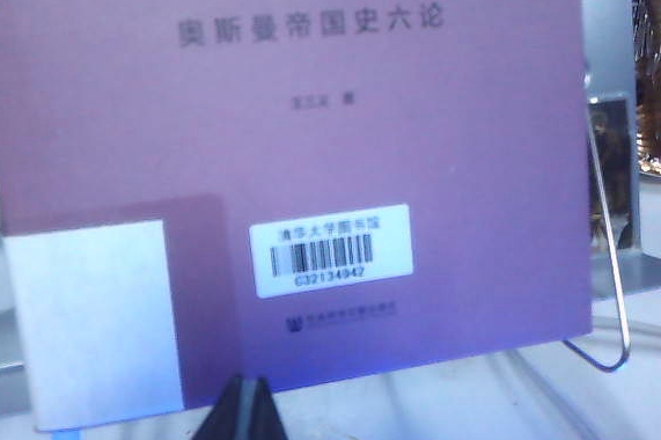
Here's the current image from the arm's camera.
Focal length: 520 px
The barcode sticker is at a depth of 12.4 cm.
The width of the barcode sticker is 1.7 cm.
The longest measurement of the barcode sticker is around 3.8 cm.
From the viewpoint of this photo, the purple book is 12.2 cm away.
